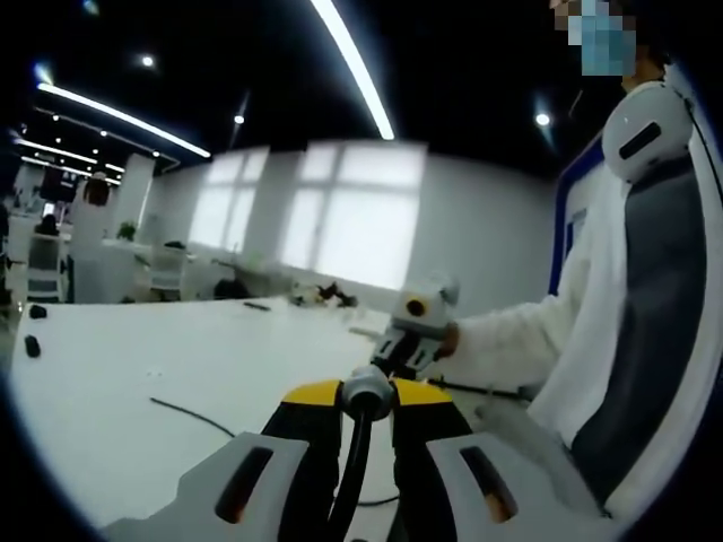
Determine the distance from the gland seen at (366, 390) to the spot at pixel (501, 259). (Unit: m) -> From the gland seen at (366, 390) to the spot at pixel (501, 259) it is 2.58 m.
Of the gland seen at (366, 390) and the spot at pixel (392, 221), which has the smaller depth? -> Between the spot at pixel (392, 221) and the gland seen at (366, 390), the nearer to the camera turns out to be the gland seen at (366, 390).
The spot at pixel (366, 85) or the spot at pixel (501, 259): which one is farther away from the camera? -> Of the spot at pixel (366, 85) and the spot at pixel (501, 259), the one farther from the camera is the spot at pixel (501, 259).
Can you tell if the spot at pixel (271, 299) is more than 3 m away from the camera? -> No
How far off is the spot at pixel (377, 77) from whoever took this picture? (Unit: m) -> The camera is separated from the spot at pixel (377, 77) by 1.81 m.
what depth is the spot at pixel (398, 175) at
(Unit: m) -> Along the camera's viewing axis, the spot at pixel (398, 175) is 2.58 m out.
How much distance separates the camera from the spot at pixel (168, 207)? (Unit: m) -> The depth of the spot at pixel (168, 207) is 3.78 m.
